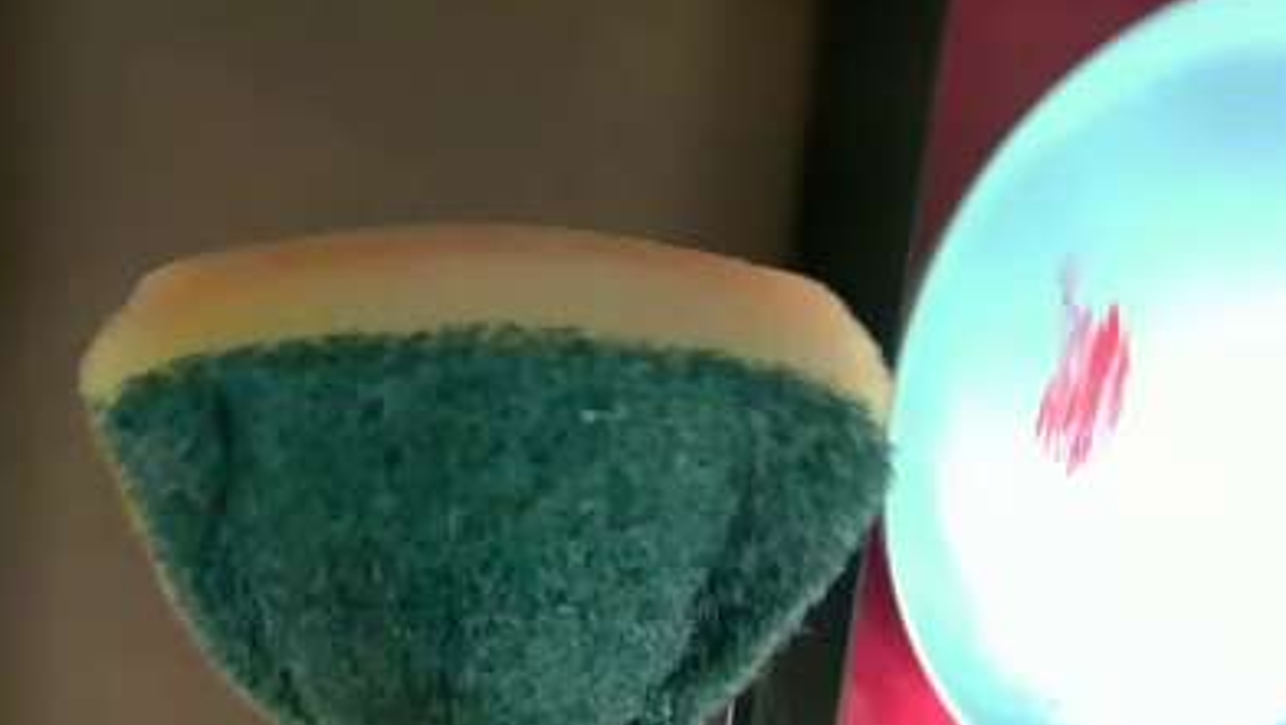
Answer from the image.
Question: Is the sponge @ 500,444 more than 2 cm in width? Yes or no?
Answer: Yes

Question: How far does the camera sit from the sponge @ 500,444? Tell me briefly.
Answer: 7.3 cm, roughly.

